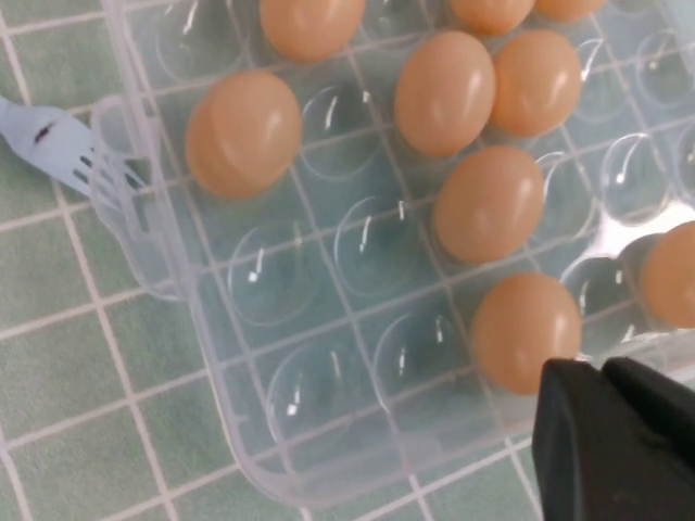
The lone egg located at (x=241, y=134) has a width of 4.4 cm.
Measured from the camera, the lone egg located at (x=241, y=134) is 26.2 cm away.
